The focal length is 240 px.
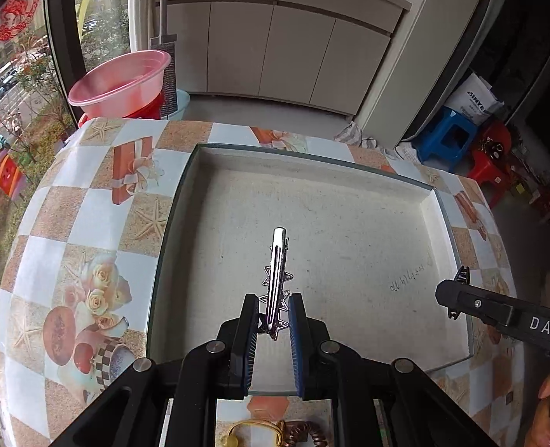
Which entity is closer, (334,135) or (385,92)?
(385,92)

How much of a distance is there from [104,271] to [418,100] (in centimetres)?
141.4

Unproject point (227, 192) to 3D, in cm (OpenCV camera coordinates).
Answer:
(-4.8, -3.1, 23.7)

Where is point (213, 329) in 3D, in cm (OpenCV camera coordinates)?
(-4.8, 8.2, 16.8)

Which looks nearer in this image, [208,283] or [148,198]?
[208,283]

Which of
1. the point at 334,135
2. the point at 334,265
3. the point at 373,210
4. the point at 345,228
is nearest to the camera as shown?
the point at 334,265

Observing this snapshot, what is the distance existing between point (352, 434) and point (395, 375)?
1.01 inches

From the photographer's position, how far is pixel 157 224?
207mm

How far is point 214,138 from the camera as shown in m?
0.282

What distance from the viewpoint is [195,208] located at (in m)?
0.220

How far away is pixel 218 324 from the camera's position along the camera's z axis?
0.171 m

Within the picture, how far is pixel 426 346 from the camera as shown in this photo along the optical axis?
7.27 inches

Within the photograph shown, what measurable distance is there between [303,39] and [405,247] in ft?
3.729

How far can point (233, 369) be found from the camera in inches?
2.49

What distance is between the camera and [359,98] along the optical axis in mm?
1186

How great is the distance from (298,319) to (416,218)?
9.92 inches

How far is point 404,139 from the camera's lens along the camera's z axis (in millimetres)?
1258

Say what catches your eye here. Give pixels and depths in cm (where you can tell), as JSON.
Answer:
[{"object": "yellow cord bracelet", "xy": [243, 446]}, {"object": "table", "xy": [89, 215], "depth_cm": 19.0}, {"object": "silver hair clip", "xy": [276, 274], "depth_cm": 12.8}, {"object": "shallow white tray", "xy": [189, 191], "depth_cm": 21.4}]
